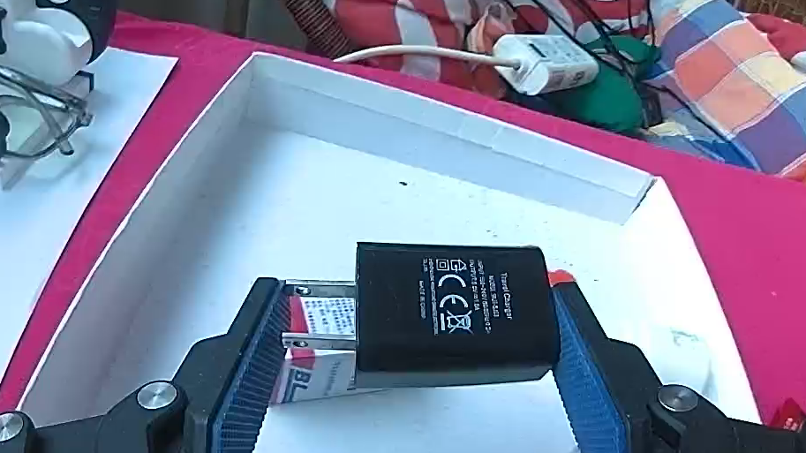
If the gripper always grabs whichever remaining object is closest to the camera, would it grab the power strip at <546, 63> earlier than the black wall charger at <453, 314>?
=> no
Consider two claims. First: the power strip at <546, 63> is farther from the lens than the black wall charger at <453, 314>. Second: the black wall charger at <453, 314> is farther from the lens than the power strip at <546, 63>. Which one is wrong, the second claim or the first claim?
=> the second claim
